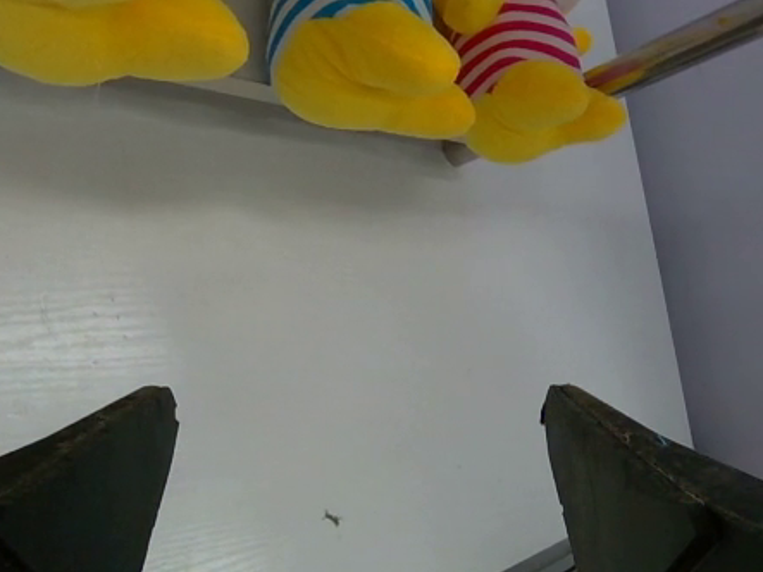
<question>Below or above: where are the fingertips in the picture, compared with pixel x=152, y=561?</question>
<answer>The fingertips appear above pixel x=152, y=561 in the picture.</answer>
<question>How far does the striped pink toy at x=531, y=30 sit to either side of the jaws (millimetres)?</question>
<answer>Measured left/right from the fingertips, the striped pink toy at x=531, y=30 sits 87 mm to the right.</answer>
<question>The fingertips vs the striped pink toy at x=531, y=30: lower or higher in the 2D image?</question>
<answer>The fingertips are lower in the 2D image.</answer>
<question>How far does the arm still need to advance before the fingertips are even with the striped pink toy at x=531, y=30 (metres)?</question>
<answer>Counting only the direction the gripper points, the striped pink toy at x=531, y=30 is ahead of the jaw tips by 0.28 m.</answer>
